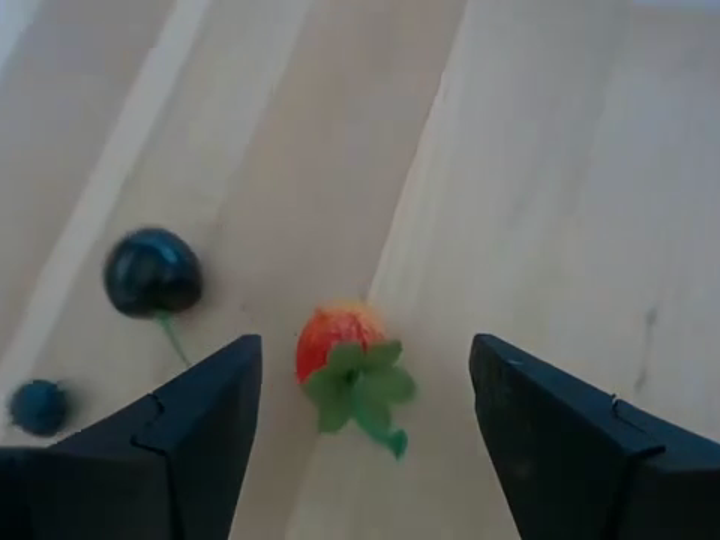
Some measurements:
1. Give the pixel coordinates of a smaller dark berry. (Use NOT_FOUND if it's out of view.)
column 38, row 405
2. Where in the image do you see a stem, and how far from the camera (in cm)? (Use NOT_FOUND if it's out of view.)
column 173, row 338, 12.7 centimeters
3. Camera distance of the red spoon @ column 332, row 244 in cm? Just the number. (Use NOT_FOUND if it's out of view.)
NOT_FOUND
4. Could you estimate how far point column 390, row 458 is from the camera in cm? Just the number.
12.0
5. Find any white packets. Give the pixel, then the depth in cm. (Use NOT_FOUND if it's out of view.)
NOT_FOUND
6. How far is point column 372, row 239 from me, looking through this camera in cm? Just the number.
13.4
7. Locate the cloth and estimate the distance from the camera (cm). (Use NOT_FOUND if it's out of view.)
NOT_FOUND
